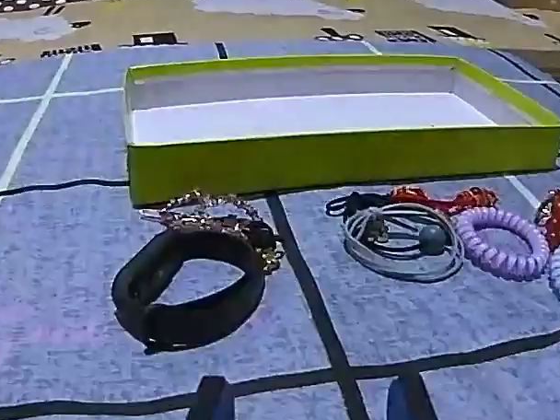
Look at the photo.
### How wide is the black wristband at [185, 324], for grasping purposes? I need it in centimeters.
about 6.1 centimetres

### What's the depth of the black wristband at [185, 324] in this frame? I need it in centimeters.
about 20.7 centimetres

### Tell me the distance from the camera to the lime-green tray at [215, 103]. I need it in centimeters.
about 41.6 centimetres

